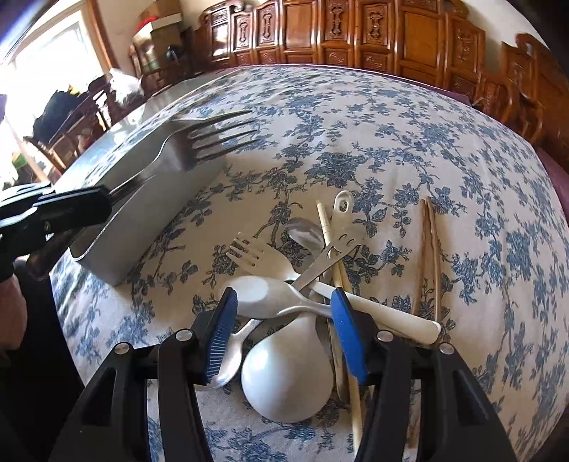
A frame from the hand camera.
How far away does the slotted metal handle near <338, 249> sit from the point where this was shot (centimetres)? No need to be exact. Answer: 15 centimetres or so.
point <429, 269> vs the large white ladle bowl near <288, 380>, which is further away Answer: The more distant is point <429, 269>.
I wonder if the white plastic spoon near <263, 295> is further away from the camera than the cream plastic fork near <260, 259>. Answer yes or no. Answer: no
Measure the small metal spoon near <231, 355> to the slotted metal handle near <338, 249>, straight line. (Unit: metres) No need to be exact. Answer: About 0.10 metres, straight-line.
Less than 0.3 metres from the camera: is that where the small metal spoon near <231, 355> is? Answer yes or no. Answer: yes
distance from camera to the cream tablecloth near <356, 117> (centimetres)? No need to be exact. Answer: It's 28 centimetres away.
